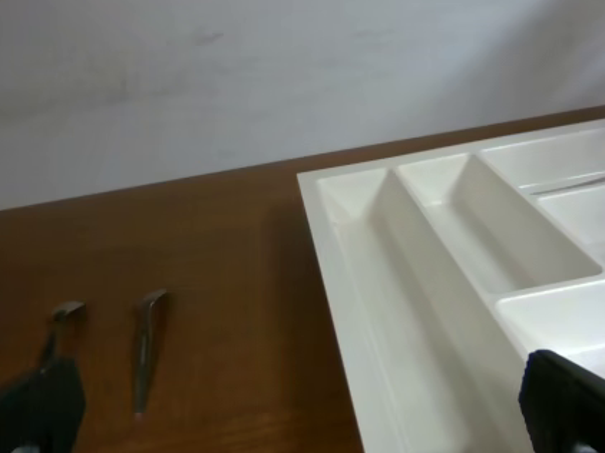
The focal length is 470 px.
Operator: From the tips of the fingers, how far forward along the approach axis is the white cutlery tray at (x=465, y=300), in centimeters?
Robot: 17.5 cm.
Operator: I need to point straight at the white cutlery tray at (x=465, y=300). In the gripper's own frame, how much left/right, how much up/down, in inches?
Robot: The gripper should go 4.1 in right and 4.4 in down.
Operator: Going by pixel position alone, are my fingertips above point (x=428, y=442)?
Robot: Yes.
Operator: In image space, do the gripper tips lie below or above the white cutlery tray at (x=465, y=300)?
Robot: The gripper tips appear below the white cutlery tray at (x=465, y=300) in the picture.
